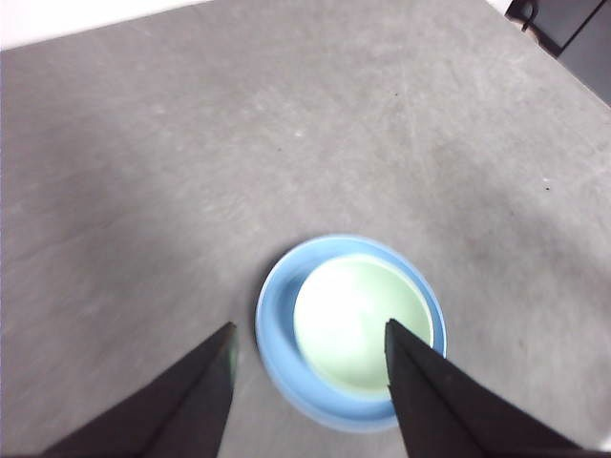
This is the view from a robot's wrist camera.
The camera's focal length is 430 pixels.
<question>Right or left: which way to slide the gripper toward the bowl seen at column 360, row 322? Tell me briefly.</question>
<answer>Right, as far as I can tell.</answer>
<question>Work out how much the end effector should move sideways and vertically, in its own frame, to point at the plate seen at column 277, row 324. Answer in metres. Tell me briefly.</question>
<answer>Move 0.037 m left and 0.173 m down.</answer>
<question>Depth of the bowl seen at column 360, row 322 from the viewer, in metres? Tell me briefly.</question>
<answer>About 0.465 m from the camera.</answer>
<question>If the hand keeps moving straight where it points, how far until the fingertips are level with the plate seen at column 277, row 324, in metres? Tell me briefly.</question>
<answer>About 0.272 m.</answer>
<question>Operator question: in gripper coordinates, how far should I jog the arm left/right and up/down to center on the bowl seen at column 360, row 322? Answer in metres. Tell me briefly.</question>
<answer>It's 0.050 m right and 0.186 m down.</answer>
